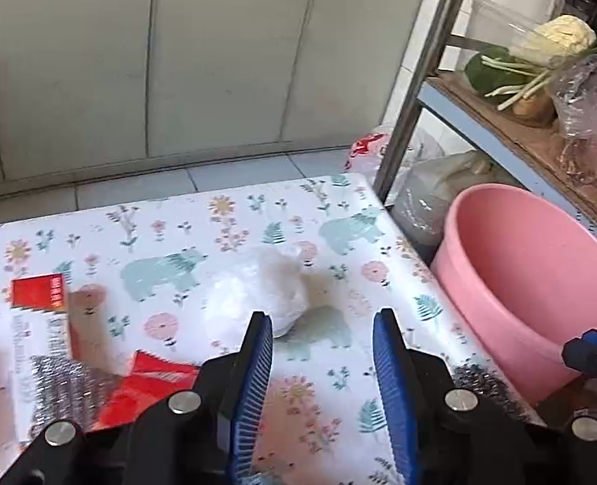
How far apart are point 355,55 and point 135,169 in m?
0.70

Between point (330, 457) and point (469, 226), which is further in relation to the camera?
point (469, 226)

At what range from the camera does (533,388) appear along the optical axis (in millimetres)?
316

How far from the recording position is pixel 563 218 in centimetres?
41.3

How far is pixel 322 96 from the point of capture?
3.888ft

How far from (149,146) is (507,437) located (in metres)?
1.10

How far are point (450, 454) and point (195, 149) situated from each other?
1137mm

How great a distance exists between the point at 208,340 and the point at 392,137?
601 millimetres

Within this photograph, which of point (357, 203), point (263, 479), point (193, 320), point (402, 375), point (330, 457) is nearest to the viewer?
point (402, 375)

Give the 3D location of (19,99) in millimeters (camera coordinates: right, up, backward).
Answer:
(-641, 311, -766)

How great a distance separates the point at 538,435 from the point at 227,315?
0.693 feet

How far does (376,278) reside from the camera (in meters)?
0.34

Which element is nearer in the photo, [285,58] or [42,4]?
[42,4]

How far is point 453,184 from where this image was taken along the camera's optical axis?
0.69 m

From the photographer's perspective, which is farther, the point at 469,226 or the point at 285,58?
the point at 285,58

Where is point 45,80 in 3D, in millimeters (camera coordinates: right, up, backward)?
(-576, 351, -773)

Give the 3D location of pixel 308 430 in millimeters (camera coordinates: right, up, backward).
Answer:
(5, -115, -241)

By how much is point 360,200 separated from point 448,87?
1.180ft

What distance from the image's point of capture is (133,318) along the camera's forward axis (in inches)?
10.58

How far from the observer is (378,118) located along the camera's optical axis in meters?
1.35

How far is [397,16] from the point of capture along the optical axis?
3.533 ft

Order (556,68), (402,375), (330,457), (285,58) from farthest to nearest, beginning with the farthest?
1. (285,58)
2. (556,68)
3. (330,457)
4. (402,375)

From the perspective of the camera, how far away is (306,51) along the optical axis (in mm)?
1048
